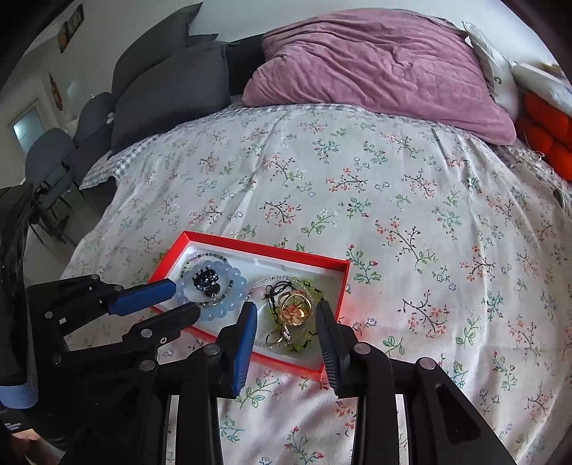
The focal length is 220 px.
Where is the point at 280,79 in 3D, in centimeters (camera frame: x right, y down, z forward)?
(-1.8, -47.0, 46.8)

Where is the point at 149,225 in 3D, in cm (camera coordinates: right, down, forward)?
(-24.0, -4.6, 32.9)

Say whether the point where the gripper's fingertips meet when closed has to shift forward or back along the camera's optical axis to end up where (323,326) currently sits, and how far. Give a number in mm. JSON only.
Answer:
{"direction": "back", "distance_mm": 35}

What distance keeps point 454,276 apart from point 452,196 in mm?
138

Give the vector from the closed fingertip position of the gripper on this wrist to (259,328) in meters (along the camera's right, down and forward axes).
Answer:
(-0.024, 0.027, 0.044)

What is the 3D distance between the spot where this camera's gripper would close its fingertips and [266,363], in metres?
0.065

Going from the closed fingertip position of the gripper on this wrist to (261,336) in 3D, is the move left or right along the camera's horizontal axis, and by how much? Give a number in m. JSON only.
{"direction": "left", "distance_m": 0.021}

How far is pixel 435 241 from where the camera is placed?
223 millimetres

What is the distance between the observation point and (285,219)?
0.927ft

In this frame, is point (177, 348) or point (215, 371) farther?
point (177, 348)

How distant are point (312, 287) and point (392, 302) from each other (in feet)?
0.284

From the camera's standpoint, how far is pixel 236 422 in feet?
0.495

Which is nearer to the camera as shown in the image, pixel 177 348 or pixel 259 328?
pixel 259 328

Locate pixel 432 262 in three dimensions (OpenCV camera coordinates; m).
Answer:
(0.165, 0.012, 0.212)

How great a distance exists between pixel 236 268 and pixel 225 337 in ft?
0.383

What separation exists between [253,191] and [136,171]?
483 millimetres

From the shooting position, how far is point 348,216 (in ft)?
0.877

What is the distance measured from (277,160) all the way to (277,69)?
14.68 inches

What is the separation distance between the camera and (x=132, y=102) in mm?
583

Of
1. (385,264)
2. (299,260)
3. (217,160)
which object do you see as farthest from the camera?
(217,160)

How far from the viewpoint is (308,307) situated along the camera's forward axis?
0.173 metres

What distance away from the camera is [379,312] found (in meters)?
0.194

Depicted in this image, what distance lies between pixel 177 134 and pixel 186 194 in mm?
354

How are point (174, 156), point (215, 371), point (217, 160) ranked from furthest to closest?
point (174, 156) → point (217, 160) → point (215, 371)

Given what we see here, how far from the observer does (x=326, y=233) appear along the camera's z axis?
0.261 m

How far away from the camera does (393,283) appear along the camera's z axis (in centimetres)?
20.8

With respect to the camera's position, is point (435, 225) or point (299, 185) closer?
point (435, 225)
